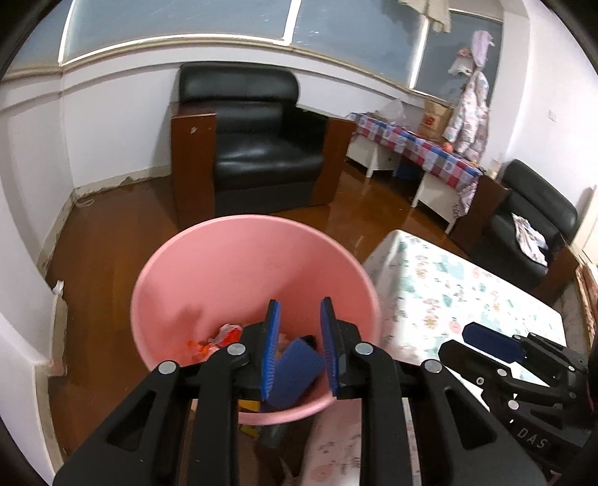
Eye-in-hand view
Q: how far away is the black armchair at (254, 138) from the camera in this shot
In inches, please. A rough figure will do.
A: 45
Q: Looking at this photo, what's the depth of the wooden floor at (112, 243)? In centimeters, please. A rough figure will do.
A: 83
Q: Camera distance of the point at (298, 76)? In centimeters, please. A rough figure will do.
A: 138
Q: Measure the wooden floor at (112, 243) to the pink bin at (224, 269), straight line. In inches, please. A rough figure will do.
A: 38
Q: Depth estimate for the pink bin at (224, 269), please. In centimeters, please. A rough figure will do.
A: 29
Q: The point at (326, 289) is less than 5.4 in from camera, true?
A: No.
